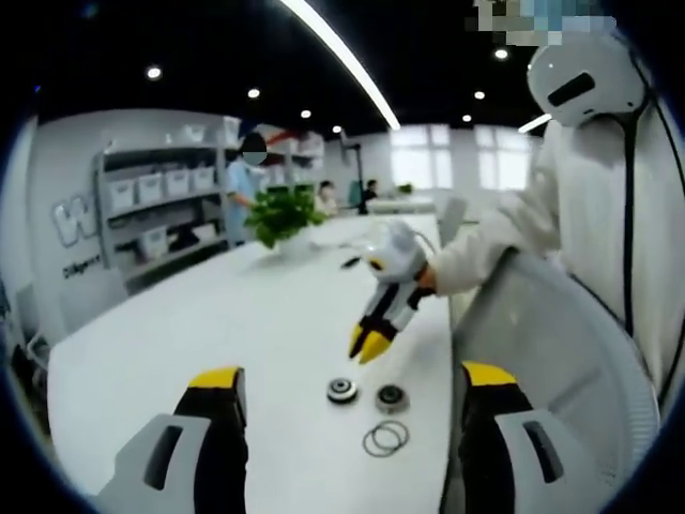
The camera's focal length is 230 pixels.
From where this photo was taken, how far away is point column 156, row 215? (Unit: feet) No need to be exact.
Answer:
6ft
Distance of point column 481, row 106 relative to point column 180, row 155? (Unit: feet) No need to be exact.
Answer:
17ft
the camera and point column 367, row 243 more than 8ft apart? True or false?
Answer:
false
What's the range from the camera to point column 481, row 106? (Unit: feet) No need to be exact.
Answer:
11ft
